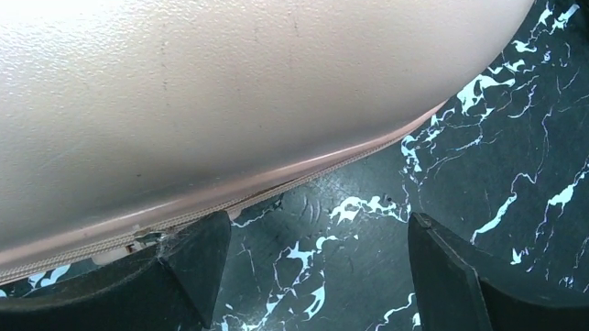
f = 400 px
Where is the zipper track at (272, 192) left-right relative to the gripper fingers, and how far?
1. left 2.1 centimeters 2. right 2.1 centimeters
1.
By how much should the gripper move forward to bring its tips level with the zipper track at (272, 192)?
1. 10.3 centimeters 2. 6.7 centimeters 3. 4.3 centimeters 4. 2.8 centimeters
4.
